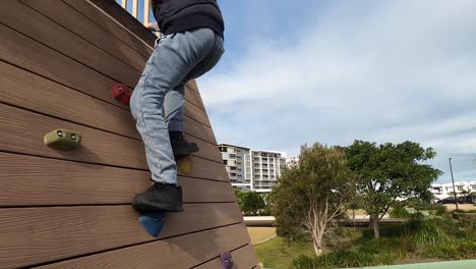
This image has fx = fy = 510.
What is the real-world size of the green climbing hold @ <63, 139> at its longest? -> 0.15 meters
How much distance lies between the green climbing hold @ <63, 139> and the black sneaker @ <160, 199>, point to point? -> 0.51 meters
